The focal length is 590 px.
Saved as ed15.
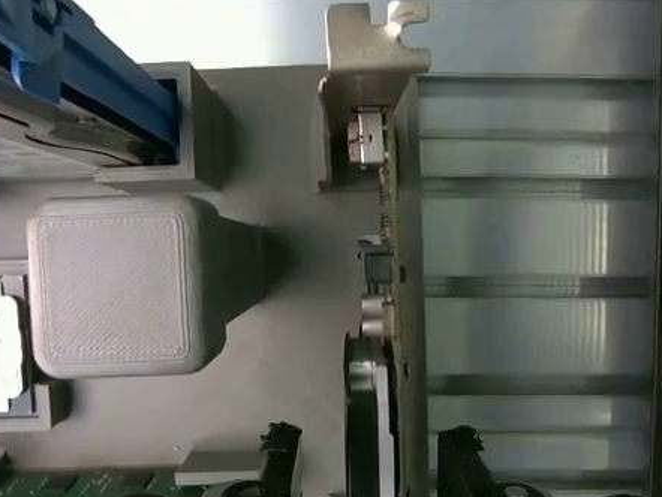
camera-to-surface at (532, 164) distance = 23.5cm
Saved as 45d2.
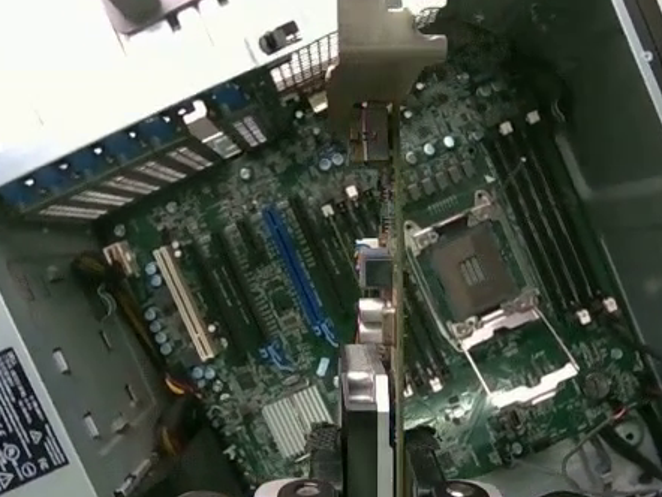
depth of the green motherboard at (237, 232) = 43.0cm
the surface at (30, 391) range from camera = 28.6cm
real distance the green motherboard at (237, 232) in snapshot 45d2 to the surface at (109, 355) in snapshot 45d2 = 12.2cm
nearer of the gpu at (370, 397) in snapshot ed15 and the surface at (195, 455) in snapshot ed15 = the gpu at (370, 397) in snapshot ed15
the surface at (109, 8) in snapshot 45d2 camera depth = 44.1cm
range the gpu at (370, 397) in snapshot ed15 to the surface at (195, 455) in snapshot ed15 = 10.5cm
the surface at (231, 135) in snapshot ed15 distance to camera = 23.1cm
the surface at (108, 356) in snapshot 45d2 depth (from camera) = 37.0cm
